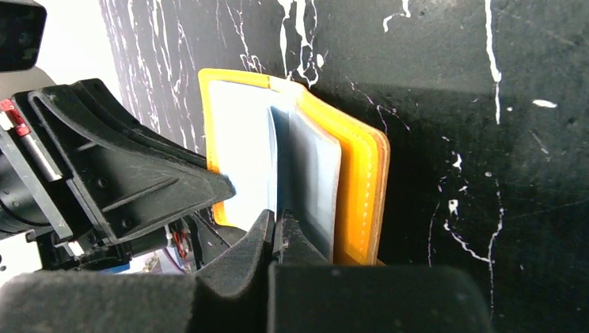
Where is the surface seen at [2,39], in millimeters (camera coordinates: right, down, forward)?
(-167, -73, 197)

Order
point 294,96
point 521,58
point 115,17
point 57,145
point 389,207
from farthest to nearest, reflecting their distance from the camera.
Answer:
point 115,17
point 57,145
point 294,96
point 389,207
point 521,58

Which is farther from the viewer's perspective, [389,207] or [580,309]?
[389,207]

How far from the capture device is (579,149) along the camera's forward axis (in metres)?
0.071

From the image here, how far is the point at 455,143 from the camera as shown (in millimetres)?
95

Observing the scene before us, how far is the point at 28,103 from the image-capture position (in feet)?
0.625

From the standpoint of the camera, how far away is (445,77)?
0.304ft

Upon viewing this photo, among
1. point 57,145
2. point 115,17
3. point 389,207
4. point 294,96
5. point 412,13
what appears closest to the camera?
point 412,13

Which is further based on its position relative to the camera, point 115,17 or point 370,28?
point 115,17

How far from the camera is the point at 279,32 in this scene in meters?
0.154

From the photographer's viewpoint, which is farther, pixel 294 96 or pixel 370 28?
pixel 294 96

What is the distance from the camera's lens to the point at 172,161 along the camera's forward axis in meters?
0.205

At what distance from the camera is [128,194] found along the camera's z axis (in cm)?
21.1

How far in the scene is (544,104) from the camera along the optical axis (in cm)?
7.5

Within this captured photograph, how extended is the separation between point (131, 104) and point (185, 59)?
33.4 cm

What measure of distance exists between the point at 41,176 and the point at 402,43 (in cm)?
20.6

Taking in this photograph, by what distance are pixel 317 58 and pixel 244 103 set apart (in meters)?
0.059

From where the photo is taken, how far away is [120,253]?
1.325 ft

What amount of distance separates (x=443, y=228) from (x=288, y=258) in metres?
0.050

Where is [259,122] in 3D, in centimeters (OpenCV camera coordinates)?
(-1.8, -2.3, 17.7)

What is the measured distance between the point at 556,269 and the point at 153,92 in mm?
398

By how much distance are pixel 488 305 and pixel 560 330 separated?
0.018 metres

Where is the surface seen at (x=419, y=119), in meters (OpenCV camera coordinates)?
(0.037, -0.014, 0.103)
